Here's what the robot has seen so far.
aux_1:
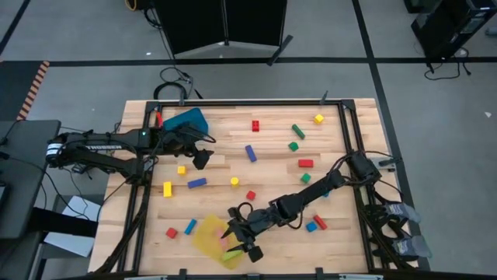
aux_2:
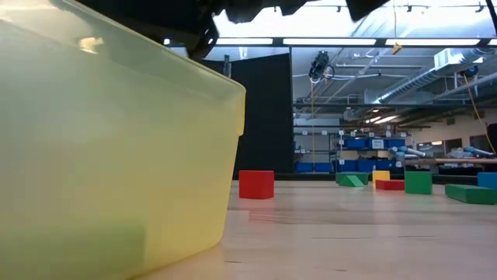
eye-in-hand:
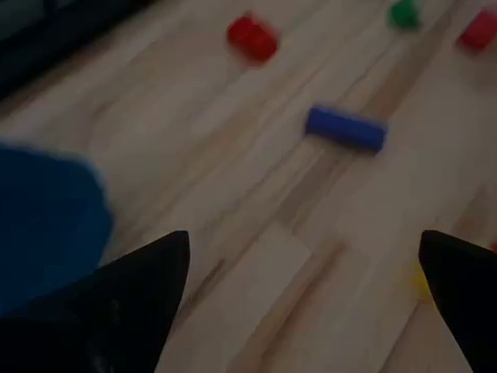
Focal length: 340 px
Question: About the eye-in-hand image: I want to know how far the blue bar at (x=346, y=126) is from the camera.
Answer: 306 millimetres

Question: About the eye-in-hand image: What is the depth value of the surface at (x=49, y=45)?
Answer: 322 millimetres

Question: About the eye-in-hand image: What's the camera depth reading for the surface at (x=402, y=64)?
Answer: 362 millimetres

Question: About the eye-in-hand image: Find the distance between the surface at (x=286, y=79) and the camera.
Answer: 343 millimetres

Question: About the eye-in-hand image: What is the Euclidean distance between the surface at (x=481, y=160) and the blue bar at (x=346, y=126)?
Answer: 148 millimetres

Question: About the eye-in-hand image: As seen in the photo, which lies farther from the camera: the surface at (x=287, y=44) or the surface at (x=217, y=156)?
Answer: the surface at (x=287, y=44)

